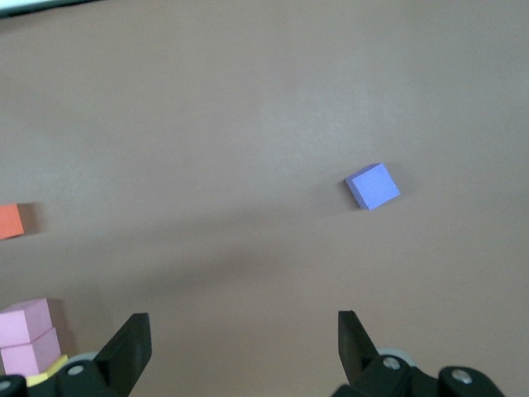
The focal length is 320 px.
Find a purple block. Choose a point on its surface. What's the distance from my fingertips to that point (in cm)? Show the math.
Where the fingertips would meet: pixel (245, 316), depth ~ 16.4 cm
Purple block: pixel (372, 186), depth ~ 53.5 cm
Forward = object depth - fingertip depth = 53.5 - 16.4 = 37.1 cm
Right of the fingertips ~ 18.8 cm
Down from the fingertips ~ -8.2 cm
Straight-line distance = sqrt(forward**2 + right**2 + down**2) = sqrt(37.1**2 + 18.8**2 + (-8.2)**2) = 42.4 cm
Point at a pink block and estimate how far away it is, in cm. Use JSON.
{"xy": [29, 318], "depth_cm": 57.1}
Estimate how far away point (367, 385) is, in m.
0.093
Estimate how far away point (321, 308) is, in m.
0.619
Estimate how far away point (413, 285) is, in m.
0.609
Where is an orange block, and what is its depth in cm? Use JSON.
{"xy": [10, 220], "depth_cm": 58.6}
